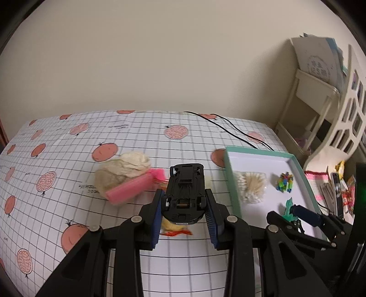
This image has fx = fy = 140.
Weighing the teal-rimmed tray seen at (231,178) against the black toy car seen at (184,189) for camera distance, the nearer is the black toy car.
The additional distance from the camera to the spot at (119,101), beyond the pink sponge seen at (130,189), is 266 mm.
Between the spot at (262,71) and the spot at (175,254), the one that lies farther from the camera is the spot at (262,71).
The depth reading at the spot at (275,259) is 41 mm.
